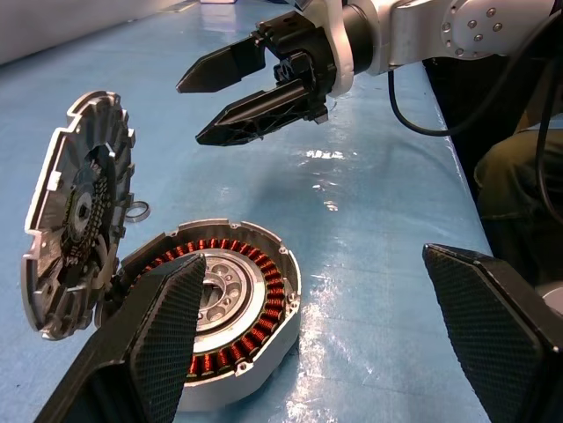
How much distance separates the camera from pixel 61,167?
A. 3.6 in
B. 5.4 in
A
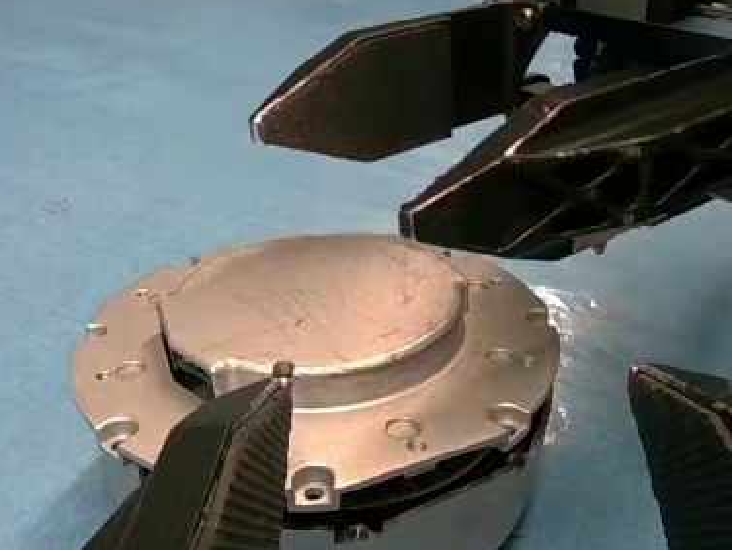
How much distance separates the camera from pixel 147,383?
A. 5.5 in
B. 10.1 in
A
